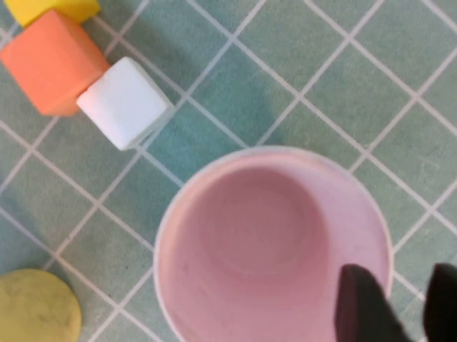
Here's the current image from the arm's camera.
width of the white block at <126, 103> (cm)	4
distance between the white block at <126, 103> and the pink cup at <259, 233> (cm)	10
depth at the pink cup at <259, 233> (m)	0.25
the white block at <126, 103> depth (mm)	229
